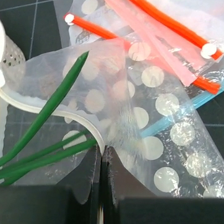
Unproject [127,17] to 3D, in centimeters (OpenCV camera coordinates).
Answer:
(2.3, -13.7, 35.7)

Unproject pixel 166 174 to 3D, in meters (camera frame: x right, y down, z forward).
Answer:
(0.068, 0.079, 0.303)

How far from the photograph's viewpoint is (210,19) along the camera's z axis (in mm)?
315

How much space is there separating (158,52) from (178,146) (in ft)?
0.409

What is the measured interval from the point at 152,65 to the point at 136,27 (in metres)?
0.063

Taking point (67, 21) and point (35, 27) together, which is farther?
point (35, 27)

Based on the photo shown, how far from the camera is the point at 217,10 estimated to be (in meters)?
0.316

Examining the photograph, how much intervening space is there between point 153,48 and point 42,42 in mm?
193

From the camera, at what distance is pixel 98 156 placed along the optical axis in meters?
0.127

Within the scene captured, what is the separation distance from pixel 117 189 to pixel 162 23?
0.291m

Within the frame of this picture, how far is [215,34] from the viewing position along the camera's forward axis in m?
0.307

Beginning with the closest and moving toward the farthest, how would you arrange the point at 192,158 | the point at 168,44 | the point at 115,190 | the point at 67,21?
1. the point at 115,190
2. the point at 192,158
3. the point at 168,44
4. the point at 67,21

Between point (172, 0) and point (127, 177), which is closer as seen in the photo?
point (127, 177)

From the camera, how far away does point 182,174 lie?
11.72 inches

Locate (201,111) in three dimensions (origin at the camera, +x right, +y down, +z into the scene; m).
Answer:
(0.112, -0.001, 0.305)

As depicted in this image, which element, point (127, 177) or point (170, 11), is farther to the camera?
point (170, 11)

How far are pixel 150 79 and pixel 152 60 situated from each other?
2.6 cm

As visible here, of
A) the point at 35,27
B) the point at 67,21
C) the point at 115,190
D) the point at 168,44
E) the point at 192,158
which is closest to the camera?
the point at 115,190

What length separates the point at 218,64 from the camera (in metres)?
0.292

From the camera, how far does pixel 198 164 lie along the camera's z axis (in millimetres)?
293

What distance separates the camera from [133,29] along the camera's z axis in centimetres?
34.9

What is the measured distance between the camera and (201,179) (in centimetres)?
28.9

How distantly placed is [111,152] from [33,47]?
341mm
